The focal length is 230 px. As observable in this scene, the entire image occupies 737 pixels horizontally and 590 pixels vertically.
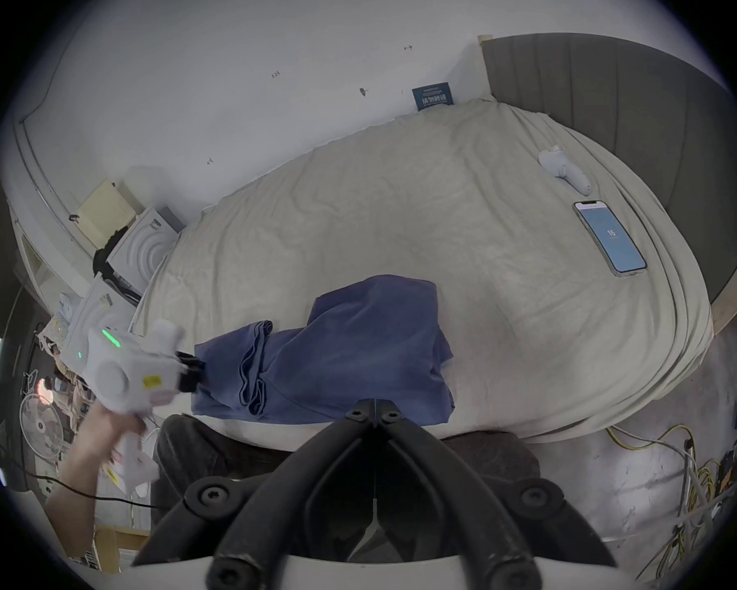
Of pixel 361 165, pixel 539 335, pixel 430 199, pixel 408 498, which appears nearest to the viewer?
pixel 408 498

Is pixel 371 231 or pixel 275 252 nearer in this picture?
pixel 371 231

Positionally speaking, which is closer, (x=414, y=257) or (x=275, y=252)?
(x=414, y=257)

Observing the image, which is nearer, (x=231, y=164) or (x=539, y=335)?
(x=539, y=335)

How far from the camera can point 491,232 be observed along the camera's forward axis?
291mm

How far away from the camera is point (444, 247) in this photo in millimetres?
309

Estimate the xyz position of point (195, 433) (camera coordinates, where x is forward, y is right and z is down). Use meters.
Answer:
(0.308, -0.329, 0.256)

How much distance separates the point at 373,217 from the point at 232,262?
1.259 ft

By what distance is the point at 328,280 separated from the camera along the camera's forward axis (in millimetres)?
357

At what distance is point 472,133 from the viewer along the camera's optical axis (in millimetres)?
473

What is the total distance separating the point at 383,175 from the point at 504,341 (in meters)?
0.434

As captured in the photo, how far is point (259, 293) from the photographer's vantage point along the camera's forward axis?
0.410m

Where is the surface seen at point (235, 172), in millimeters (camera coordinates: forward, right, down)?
(1147, -811, -746)

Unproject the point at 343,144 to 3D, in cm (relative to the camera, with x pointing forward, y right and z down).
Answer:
(80.6, -10.3, -60.3)

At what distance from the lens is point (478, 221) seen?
31.0 centimetres

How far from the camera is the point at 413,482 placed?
5.9 centimetres

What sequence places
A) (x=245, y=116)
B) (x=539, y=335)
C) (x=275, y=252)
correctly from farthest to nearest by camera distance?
1. (x=245, y=116)
2. (x=275, y=252)
3. (x=539, y=335)

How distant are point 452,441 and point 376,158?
63.5 centimetres

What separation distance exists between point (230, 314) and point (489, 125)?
31.23 inches

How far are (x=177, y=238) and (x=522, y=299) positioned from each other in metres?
1.730

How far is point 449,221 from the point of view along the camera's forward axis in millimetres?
331

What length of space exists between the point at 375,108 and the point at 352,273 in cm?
102.0

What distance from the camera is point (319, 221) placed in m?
0.467
